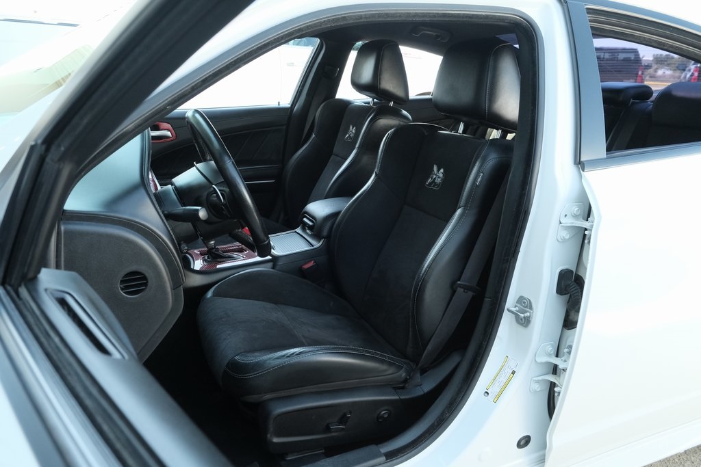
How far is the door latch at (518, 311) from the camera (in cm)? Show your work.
Opposite edges: (508, 307), (527, 326)
True size ≈ 5.7 cm
Size in pixels = √((527 - 508)² + (326 - 307)²) = 27 px
Focal length ≈ 530 px
Distance from the camera = focal length × true size / size in pixels = 530 × 5.7 / 27 = 111.9 cm
